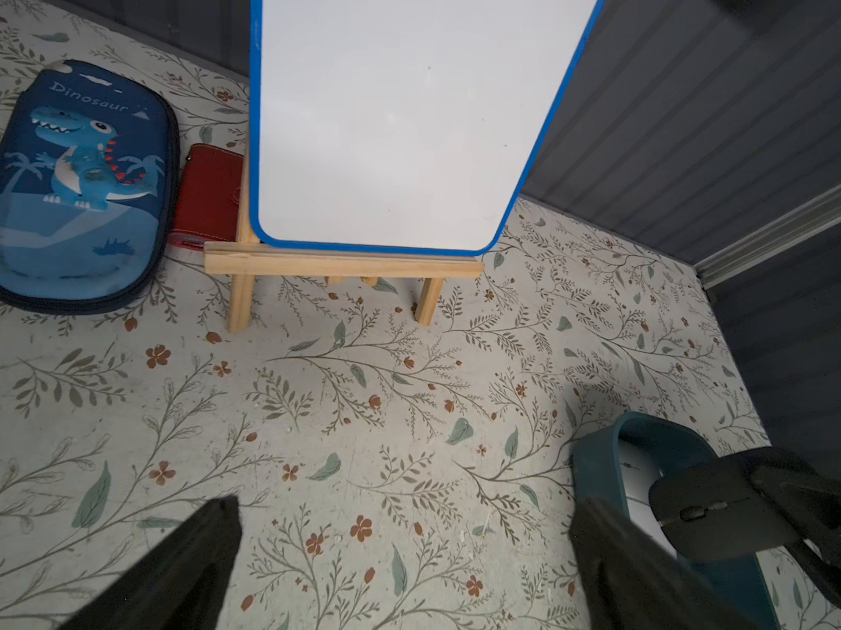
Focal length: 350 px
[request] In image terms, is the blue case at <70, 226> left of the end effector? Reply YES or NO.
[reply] YES
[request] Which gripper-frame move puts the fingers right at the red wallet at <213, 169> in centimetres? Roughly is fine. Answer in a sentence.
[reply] Seen from the gripper's frame, the fingertips reach the red wallet at <213, 169> by moving 18 centimeters to the left, 5 centimeters up and 29 centimeters forward.
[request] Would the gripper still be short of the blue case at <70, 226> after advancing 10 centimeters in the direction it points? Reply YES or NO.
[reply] YES
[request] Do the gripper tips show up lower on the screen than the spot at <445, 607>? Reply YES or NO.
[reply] NO.
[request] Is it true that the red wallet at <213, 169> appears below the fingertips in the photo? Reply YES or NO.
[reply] NO.
